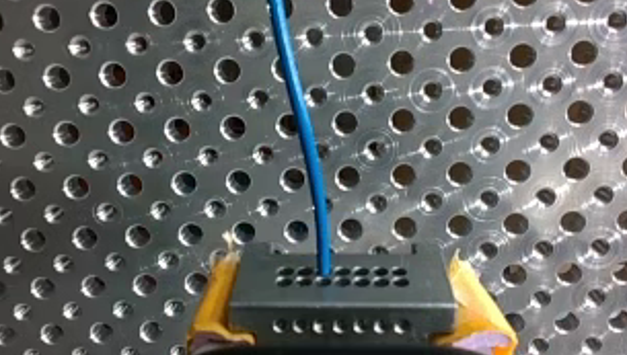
Prompt: Which of the two, the connector at 342,298 or pixel 391,72, is further from the camera?
[A] pixel 391,72
[B] the connector at 342,298
Response: [A] pixel 391,72

Prompt: Camera-to-pixel 519,304 range?
[A] 0.232m
[B] 0.110m
Response: [A] 0.232m

Prompt: How far back from the lens is pixel 502,286?
[A] 0.230m
[B] 0.503m
Response: [A] 0.230m

Prompt: what depth is pixel 75,349 at
[A] 0.511m
[B] 0.251m
[C] 1.041m
Response: [B] 0.251m

Prompt: What's the range from the camera to pixel 605,89?
[A] 0.095m
[B] 0.044m
[C] 0.209m
[D] 0.457m
Response: [C] 0.209m

Prompt: Let me know the depth of pixel 467,95.
[A] 0.626m
[B] 1.073m
[C] 0.365m
[D] 0.213m
Response: [D] 0.213m

Prompt: I want to know how far pixel 130,3 is from the camera.
[A] 0.643m
[B] 0.307m
[C] 0.213m
[D] 0.445m
Response: [C] 0.213m

